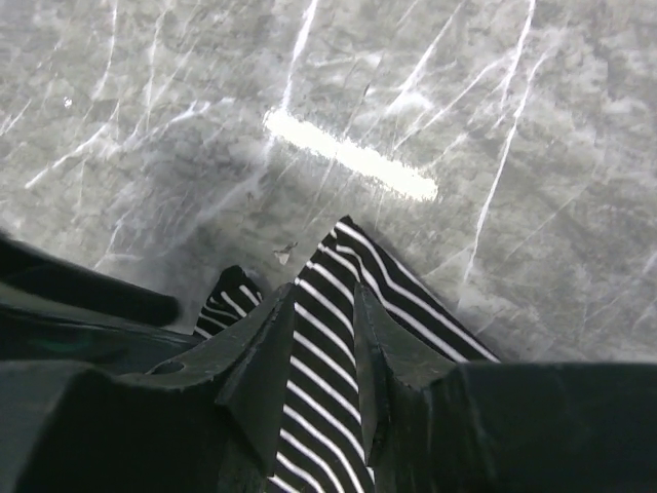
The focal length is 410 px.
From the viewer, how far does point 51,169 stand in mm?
260

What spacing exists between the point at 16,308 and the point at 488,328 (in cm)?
17.4

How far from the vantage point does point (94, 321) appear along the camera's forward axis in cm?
14.3

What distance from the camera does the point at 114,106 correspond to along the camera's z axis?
239 mm

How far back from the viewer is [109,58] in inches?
9.41

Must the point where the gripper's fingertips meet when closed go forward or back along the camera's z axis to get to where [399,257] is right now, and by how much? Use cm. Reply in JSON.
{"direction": "forward", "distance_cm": 3.7}

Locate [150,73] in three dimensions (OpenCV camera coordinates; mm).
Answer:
(-107, -98, 229)

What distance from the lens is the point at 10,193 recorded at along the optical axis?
10.80 inches

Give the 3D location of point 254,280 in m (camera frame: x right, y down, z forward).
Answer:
(-0.043, 0.019, 0.213)

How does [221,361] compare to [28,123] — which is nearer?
[221,361]

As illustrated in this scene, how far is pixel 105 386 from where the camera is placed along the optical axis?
4.0 cm

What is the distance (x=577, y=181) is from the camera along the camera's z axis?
161mm

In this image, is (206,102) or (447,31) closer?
(447,31)

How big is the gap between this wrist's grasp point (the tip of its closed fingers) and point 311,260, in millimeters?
52

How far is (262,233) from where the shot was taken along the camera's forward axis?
0.21 meters

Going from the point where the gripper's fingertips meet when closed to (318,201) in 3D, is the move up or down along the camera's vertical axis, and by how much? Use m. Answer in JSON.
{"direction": "up", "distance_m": 0.039}

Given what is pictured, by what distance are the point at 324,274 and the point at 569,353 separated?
0.361ft

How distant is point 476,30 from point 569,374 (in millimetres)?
176

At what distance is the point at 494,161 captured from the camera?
0.17m

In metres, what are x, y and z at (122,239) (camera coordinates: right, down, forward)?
(-0.129, -0.003, 0.242)

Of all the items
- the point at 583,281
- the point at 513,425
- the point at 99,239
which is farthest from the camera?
the point at 99,239

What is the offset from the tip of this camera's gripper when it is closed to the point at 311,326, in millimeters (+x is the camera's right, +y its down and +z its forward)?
(-7, 22, 50)

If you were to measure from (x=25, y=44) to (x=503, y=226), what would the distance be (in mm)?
315

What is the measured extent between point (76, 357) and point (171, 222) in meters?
0.10

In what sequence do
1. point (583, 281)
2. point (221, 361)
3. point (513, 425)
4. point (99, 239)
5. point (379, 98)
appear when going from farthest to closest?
point (99, 239) > point (379, 98) > point (583, 281) > point (221, 361) > point (513, 425)

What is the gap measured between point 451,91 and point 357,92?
0.04m

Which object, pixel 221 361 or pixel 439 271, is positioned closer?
pixel 221 361
